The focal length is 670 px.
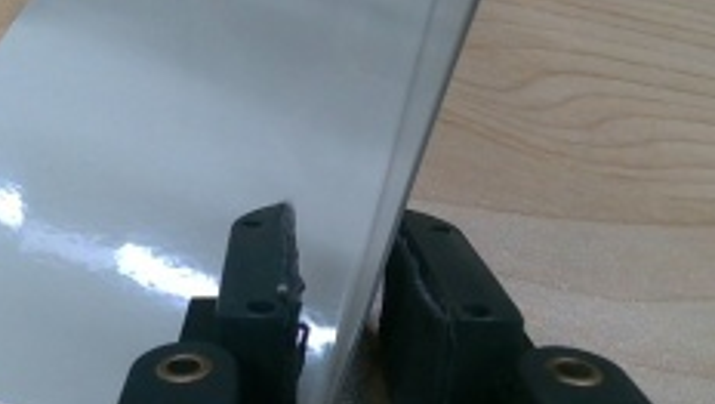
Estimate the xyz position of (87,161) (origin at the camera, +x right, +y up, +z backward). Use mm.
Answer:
(-51, 8, -124)

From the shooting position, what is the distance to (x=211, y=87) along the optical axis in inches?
5.44

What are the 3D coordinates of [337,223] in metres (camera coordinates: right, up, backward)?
(-0.004, -0.004, -0.124)

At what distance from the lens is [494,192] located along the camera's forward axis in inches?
5.26

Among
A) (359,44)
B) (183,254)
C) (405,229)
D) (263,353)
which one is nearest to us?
(263,353)

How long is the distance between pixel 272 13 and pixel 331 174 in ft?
0.15

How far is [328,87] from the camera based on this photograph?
14.3 cm

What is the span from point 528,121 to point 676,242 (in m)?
0.04

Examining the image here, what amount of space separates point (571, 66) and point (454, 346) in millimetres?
103

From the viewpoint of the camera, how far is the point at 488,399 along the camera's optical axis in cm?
7.4

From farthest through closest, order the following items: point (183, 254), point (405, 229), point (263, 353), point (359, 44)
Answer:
1. point (359, 44)
2. point (183, 254)
3. point (405, 229)
4. point (263, 353)

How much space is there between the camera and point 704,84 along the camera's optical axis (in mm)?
159

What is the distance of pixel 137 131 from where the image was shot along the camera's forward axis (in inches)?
5.08

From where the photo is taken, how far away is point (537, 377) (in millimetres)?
68

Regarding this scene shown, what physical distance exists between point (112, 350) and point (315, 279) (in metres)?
0.04

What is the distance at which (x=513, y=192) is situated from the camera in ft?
0.44

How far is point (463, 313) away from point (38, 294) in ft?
0.24

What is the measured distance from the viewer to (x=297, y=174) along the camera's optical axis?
129 mm

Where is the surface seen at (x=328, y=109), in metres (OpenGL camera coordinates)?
(-0.006, 0.019, -0.139)

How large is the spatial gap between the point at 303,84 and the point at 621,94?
0.227ft

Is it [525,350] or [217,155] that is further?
[217,155]

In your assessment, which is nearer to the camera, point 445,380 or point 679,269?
point 445,380
